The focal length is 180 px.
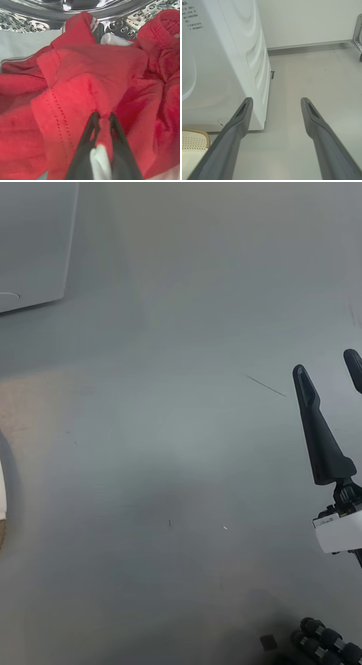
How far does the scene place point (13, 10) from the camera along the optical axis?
1.052ft

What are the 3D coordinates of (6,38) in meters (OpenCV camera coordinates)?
(-0.126, -0.078, 0.283)

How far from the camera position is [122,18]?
317mm

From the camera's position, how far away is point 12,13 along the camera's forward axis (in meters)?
0.320

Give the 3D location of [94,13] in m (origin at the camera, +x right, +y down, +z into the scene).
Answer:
(0.009, -0.139, 0.335)

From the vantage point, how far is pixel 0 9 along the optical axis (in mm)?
313

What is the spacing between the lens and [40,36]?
302 mm

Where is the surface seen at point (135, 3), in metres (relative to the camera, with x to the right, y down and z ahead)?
(0.080, -0.150, 0.313)

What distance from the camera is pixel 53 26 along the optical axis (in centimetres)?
33.6

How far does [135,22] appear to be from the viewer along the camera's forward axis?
302 millimetres

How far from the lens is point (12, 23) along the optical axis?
31.1 cm

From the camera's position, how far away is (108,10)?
0.328m
